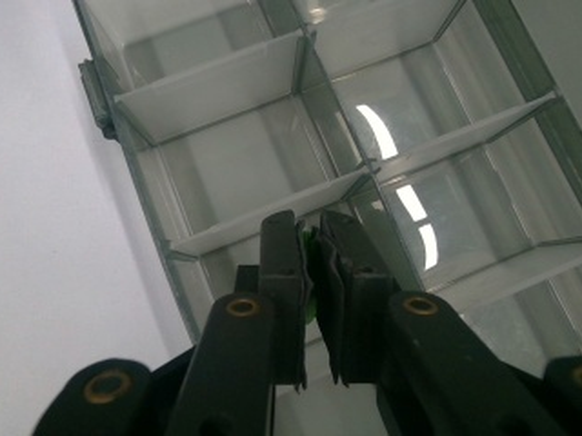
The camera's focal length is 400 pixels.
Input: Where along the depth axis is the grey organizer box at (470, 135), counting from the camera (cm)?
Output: 13.2 cm or so.
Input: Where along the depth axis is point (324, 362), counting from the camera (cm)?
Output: 14.8 cm or so.
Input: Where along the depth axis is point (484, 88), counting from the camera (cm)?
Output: 16.9 cm or so.
